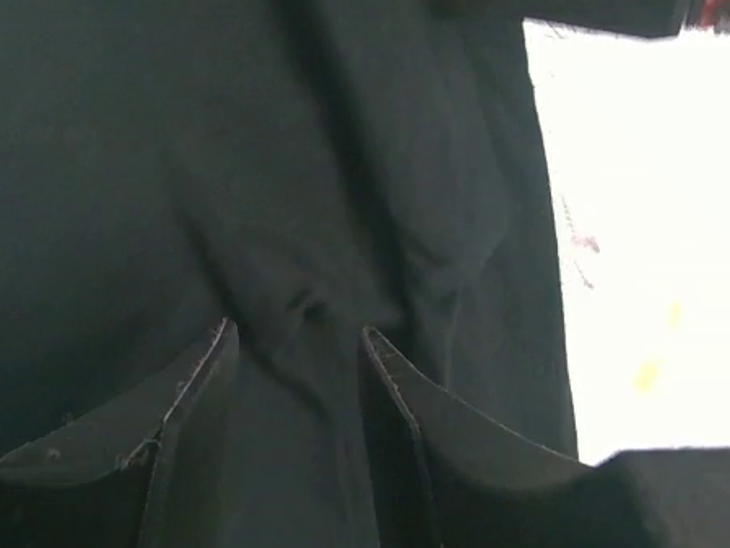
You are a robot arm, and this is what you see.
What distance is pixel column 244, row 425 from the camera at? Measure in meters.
0.191 m
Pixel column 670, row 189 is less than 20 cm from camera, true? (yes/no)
no
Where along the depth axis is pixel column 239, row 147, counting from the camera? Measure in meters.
0.187 m
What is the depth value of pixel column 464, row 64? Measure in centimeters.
23.6 cm
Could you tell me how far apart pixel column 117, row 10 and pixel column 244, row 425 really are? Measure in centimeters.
12.3 cm
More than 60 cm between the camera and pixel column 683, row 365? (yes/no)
no
